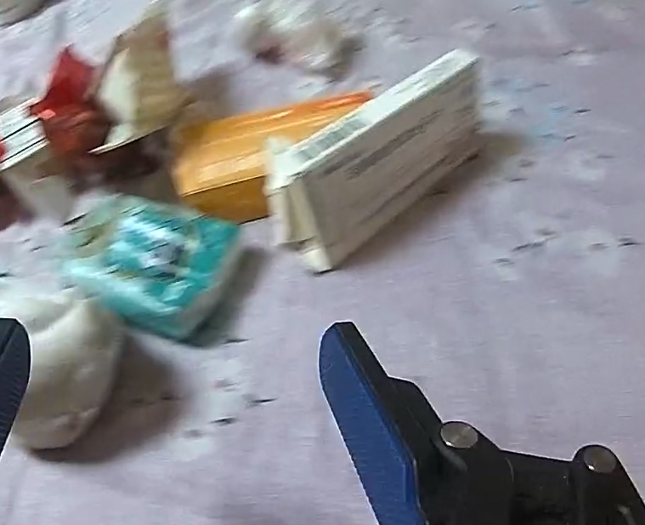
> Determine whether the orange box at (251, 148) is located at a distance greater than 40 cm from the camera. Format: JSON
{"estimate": false}
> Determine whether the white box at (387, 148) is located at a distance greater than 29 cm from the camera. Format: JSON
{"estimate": false}
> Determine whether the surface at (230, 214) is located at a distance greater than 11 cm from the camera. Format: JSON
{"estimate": true}
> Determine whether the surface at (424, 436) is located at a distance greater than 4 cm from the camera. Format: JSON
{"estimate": true}
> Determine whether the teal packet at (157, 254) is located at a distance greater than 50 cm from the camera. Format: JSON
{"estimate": false}
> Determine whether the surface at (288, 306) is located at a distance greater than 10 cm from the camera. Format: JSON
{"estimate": true}
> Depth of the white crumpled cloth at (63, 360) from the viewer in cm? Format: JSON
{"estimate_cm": 16.8}
